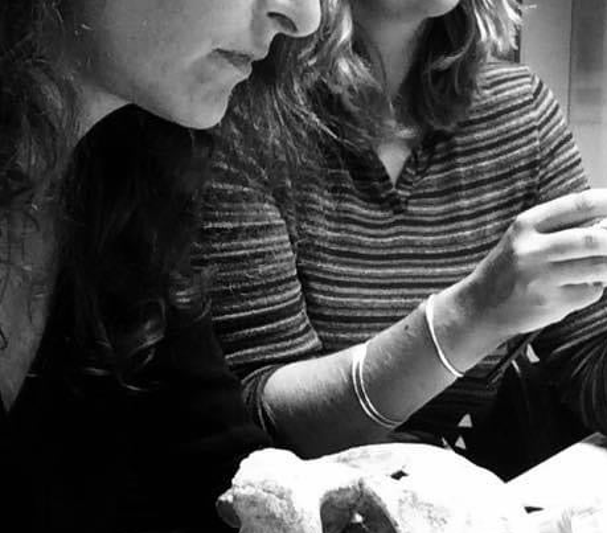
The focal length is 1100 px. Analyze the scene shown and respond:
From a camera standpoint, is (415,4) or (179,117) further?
(415,4)

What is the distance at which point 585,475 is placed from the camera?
1159mm

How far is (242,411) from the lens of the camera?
995mm

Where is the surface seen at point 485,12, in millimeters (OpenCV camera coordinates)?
(254, -354, 1520)

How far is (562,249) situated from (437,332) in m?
0.15

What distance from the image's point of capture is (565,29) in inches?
184

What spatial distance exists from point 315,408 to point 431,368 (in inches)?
5.2

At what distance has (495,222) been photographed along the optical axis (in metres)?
1.46

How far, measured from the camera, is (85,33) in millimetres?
830

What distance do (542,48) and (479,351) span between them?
11.9 feet

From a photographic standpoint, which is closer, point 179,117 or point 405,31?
point 179,117

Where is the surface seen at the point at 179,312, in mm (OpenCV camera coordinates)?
(-115, 43, 1029)

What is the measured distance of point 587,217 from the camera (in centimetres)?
106

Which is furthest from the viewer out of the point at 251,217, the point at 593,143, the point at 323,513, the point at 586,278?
the point at 593,143

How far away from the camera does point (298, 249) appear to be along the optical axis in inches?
52.9

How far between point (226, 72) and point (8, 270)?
25cm

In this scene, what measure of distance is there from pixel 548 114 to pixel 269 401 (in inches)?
25.7

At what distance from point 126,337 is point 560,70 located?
4064 millimetres

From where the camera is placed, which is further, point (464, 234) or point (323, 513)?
point (464, 234)

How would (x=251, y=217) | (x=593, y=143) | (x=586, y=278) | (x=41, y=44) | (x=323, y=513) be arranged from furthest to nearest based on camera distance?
(x=593, y=143)
(x=251, y=217)
(x=586, y=278)
(x=41, y=44)
(x=323, y=513)

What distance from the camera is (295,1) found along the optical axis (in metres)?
0.82

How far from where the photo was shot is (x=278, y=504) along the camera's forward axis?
59 centimetres

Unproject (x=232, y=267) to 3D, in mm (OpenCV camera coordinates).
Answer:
(-80, 1, 1247)
